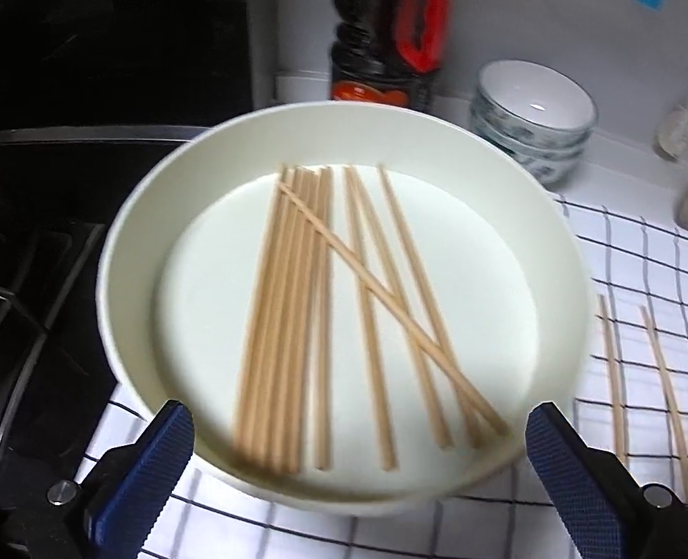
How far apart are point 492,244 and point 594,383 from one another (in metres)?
0.134

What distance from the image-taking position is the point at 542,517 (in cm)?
21.5

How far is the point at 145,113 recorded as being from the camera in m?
0.405

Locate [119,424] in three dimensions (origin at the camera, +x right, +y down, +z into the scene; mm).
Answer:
(-138, 87, 224)

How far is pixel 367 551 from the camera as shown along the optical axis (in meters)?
0.204

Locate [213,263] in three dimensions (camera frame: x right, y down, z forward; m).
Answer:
(-0.092, -0.012, 0.289)

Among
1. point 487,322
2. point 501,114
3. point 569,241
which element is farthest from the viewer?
point 501,114

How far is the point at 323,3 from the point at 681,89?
415 mm

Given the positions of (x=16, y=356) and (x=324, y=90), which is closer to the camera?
(x=16, y=356)

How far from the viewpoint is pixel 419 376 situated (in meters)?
0.245

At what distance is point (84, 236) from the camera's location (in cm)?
33.1

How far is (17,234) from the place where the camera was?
0.270 meters

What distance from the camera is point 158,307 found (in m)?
0.264

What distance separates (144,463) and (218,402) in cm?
15.6

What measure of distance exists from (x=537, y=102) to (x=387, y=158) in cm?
16.8

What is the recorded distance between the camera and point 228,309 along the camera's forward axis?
269 millimetres

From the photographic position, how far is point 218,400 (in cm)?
23.1

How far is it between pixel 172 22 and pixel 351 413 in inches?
14.35

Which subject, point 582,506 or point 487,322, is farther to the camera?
point 487,322

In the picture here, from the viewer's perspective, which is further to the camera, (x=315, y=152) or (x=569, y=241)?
(x=315, y=152)

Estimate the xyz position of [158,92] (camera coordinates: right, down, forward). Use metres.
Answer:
(-0.194, -0.194, 0.384)

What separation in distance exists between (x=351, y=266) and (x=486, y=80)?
22.2 cm

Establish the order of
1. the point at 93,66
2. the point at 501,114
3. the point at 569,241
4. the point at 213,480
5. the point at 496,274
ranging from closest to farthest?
1. the point at 213,480
2. the point at 569,241
3. the point at 496,274
4. the point at 501,114
5. the point at 93,66
